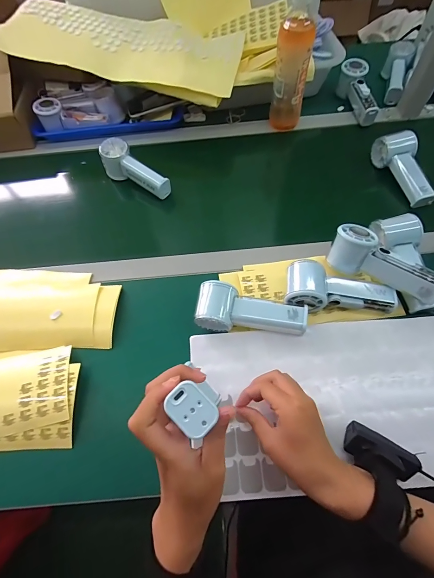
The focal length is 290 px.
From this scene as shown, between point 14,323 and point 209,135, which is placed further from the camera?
point 209,135

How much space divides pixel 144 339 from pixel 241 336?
0.144 meters

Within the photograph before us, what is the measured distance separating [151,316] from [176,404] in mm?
243

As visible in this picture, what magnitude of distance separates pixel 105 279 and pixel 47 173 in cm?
54.8

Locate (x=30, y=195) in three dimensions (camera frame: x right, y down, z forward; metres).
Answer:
(-0.546, -0.273, 0.858)

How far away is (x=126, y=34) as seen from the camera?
62.8cm

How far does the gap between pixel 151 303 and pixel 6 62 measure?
1.933 feet

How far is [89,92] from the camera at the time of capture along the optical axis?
65.3 centimetres

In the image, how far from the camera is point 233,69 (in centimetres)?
57.5

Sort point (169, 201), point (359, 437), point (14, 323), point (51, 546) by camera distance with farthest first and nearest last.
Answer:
point (51, 546) > point (169, 201) > point (14, 323) > point (359, 437)

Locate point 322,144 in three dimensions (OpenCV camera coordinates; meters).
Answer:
(0.269, -0.367, 0.744)

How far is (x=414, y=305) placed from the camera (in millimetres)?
418

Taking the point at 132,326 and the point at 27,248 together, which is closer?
the point at 132,326

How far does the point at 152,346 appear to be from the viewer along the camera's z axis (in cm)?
43.7

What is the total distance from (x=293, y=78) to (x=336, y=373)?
20.84 inches

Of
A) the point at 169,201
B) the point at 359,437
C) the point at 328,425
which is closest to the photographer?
the point at 359,437

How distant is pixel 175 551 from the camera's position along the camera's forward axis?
0.245 meters

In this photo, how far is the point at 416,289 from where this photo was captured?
1.283ft

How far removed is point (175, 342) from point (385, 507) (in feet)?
0.988

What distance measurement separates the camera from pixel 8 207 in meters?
0.841

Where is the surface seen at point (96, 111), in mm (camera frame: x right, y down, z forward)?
(-267, -392, 649)

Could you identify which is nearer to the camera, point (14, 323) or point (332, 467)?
point (332, 467)

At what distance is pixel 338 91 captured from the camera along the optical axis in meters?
0.662
